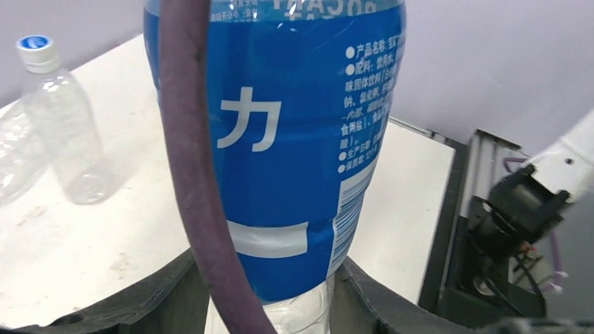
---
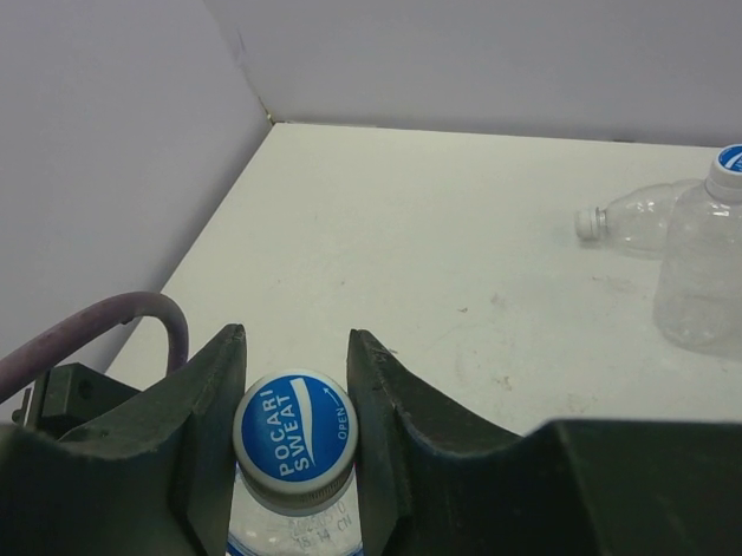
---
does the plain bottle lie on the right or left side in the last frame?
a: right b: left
a: right
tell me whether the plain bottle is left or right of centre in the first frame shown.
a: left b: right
a: left
